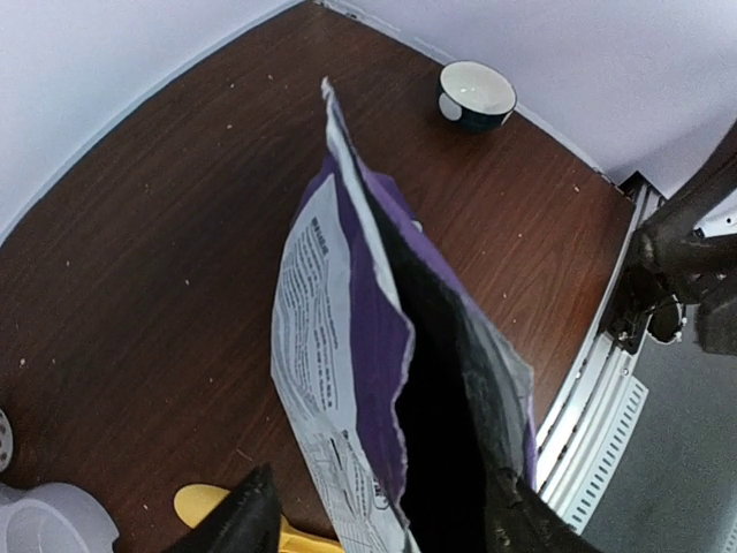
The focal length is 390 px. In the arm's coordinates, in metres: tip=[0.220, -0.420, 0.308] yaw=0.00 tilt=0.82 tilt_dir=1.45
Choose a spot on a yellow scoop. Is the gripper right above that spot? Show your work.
Yellow scoop: pixel (196, 500)
Going straight down, the gripper lands at: (343, 451)
Gap right in the image ≈ -0.148 m
Gap up in the image ≈ -0.064 m
Image right, in the arm's axes = (cos(yaw), sin(yaw)) = (cos(0.00), sin(0.00)) = (1.000, 0.000)
Image up, in the arm's axes = (-sin(yaw), cos(yaw)) = (0.000, 1.000)
Move = gap right * image right + gap up * image up = -0.148 * (1.000, 0.000) + (-0.064) * (0.000, 1.000) = (-0.148, -0.064) m
Target = tip + move = (0.220, -0.420) + (-0.148, -0.064) = (0.072, -0.484) m
Distance to move = sqrt((-0.148)^2 + (-0.064)^2) = 0.161 m
Lined up (within 0.02 m)? 0.161 >= 0.02, so no
